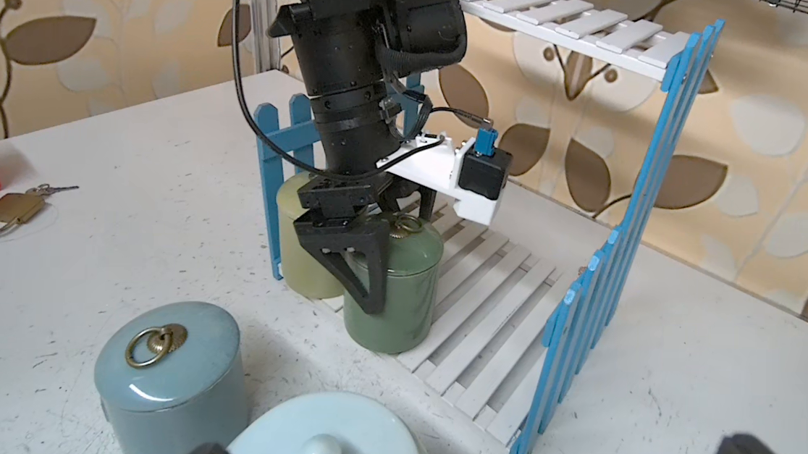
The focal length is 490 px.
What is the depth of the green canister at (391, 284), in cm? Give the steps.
Actual size ≈ 11.9 cm
Opposite edges: (380, 353), (404, 214)
Size in the image = √((404 − 380)² + (353 − 214)²) = 141 px
Depth = focal length × actual size / size in the image = 490 × 11.9 / 141 = 41.4 cm
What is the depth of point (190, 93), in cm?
80.6
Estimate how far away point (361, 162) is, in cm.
35.5
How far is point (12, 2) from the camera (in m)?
0.625
